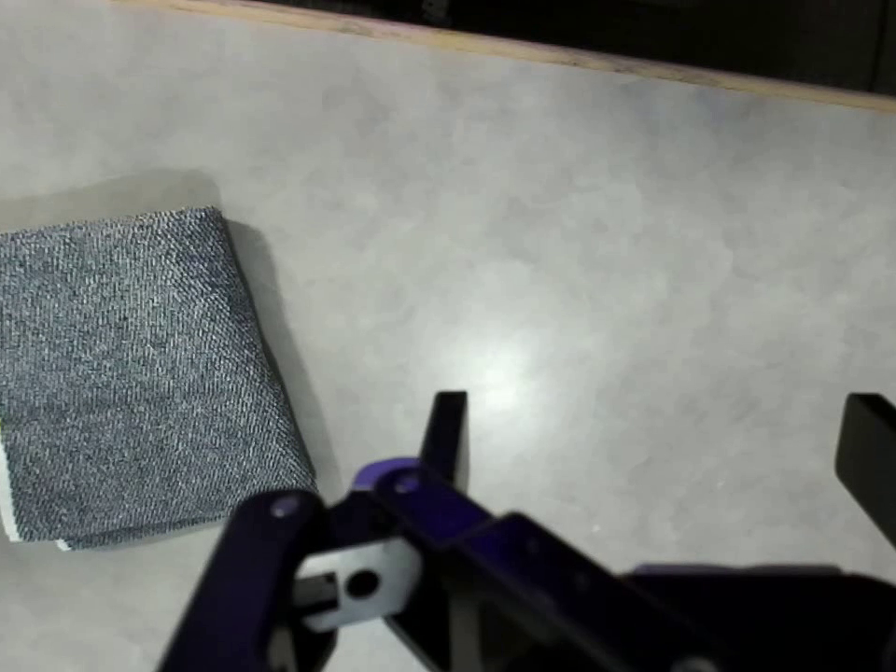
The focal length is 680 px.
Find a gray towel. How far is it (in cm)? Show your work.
Pixel: (97, 320)
Endpoints: (63, 225), (169, 530)
Apparent size = sqrt((169 - 63)^2 + (530 - 225)^2) = 323 px
Actual size: about 24.5 cm
Depth = focal length * actual size / apparent size = 680 * 24.5 / 323 = 51.6 cm
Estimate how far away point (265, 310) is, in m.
0.527
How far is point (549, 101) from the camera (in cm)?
50.3
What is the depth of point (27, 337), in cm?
47.1
